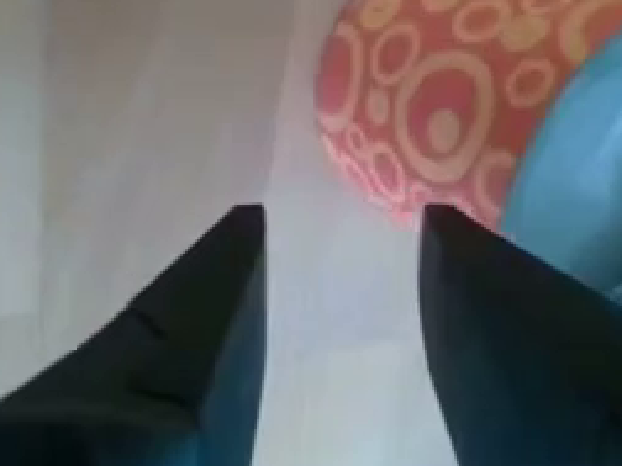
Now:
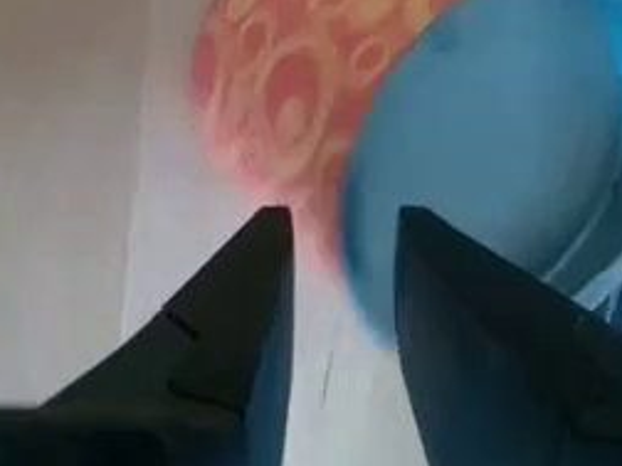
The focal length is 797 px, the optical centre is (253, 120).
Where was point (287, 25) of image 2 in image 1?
[433, 42]
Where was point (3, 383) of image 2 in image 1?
hidden
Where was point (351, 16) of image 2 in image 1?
[504, 40]
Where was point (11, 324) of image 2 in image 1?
hidden
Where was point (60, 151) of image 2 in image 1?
[208, 145]
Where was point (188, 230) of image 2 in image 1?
[310, 214]
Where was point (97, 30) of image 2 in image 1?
[246, 36]
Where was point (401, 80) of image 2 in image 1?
[557, 96]
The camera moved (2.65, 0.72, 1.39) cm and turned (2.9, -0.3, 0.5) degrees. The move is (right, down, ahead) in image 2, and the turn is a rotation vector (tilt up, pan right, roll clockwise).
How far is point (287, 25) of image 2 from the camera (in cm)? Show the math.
Same point in image 1: (433, 42)
Lens distortion: small
Without the rotation = (433, 42) rotated by (-2.9, 0.3, -0.5) degrees = (436, 81)
Disparity in x = 436 − 287 = 149 px
Pixels from centre = 436 − 253 = 183 px
Depth = (focal length × move right − pixels from centre × move ahead) / disparity = (797 × 2.65 − 183 × 1.39) / 149 = (2112.05 − 254.37) / 149 = 1857.68 / 149 = 12.5 cm
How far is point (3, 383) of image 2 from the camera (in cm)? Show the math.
Same point in image 1: hidden, so can't triangulate
Depth ≈ 15.2 cm
